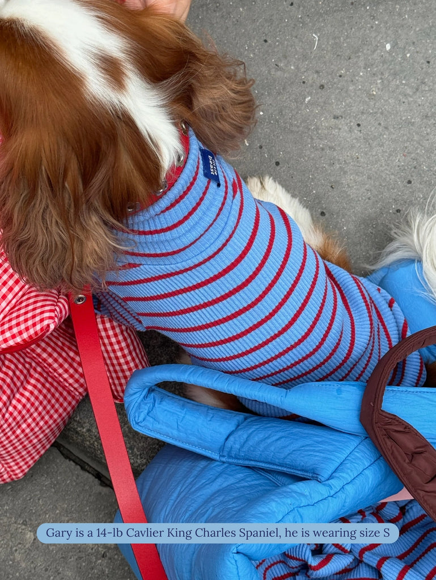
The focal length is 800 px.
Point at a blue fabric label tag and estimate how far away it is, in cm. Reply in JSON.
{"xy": [210, 166], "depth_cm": 68.3}
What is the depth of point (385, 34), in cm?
98.5
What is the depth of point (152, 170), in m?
0.635
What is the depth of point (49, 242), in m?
0.659
